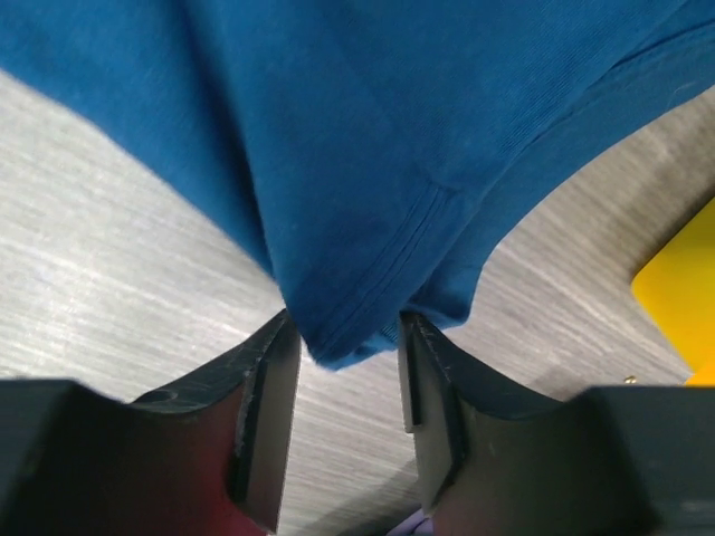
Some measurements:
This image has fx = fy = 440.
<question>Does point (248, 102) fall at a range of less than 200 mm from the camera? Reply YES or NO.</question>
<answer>YES</answer>
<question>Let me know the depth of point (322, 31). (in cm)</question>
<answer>approximately 9.5 cm</answer>
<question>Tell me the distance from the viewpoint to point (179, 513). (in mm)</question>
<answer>approximately 55 mm</answer>
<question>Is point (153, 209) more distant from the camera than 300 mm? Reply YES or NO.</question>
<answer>NO</answer>
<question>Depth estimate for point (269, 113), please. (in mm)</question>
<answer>approximately 103 mm</answer>
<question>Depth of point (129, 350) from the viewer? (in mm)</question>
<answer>approximately 166 mm</answer>
